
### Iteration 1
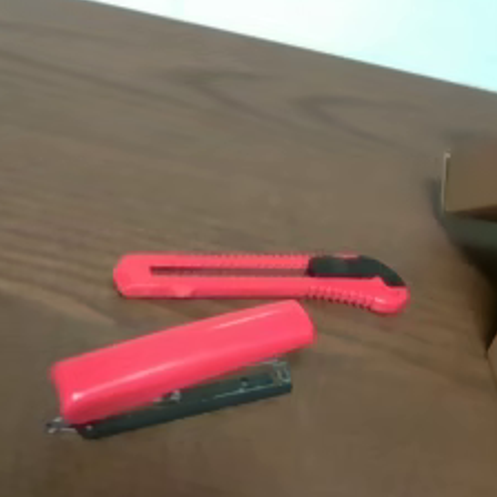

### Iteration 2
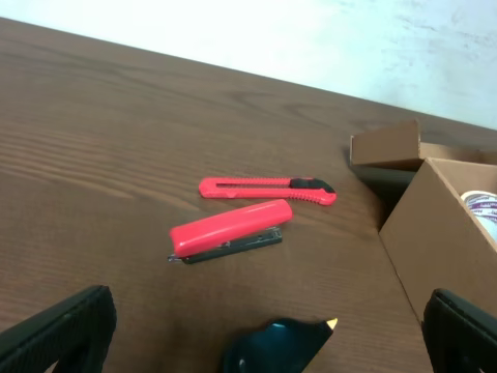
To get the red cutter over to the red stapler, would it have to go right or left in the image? left
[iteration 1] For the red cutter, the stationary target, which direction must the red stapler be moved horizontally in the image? right
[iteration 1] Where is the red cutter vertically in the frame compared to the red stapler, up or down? up
